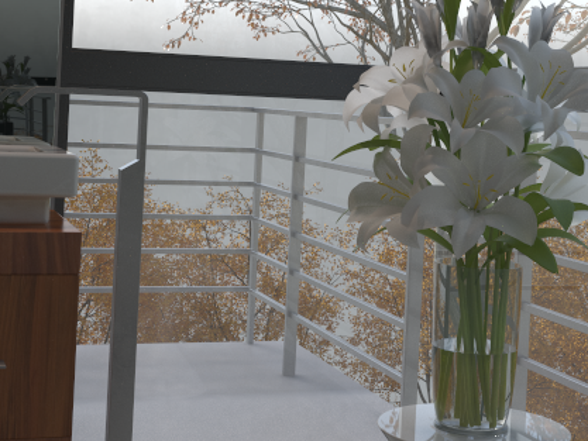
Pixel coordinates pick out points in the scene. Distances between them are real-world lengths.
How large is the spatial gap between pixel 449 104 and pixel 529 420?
1.85ft

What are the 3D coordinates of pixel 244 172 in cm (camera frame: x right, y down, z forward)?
(-22, -21, 551)

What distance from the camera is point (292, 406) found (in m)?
8.38

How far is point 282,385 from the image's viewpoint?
840 centimetres

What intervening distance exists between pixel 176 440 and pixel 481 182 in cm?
615

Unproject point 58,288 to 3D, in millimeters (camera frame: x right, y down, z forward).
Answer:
(-458, 129, 2475)

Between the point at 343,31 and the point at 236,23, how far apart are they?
532mm

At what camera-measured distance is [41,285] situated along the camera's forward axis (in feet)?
8.08

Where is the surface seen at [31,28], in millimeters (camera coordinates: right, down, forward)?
(-601, -439, 2853)

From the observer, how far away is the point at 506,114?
1847 mm

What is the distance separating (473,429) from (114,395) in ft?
3.26

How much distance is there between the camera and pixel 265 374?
873 cm

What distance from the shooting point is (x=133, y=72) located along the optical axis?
296 centimetres

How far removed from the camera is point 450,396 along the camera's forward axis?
1.98 metres

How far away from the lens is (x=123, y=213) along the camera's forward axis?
2.68m

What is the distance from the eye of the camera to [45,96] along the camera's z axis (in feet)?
9.45

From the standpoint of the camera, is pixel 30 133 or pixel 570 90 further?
pixel 30 133

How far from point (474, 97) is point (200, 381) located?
6.74 metres

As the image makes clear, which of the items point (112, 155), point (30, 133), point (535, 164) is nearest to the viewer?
point (535, 164)

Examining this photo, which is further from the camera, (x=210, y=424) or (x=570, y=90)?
(x=210, y=424)

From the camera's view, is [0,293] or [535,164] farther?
[0,293]

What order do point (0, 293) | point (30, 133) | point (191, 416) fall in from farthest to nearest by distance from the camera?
point (191, 416)
point (30, 133)
point (0, 293)

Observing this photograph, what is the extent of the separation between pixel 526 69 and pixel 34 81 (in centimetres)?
138
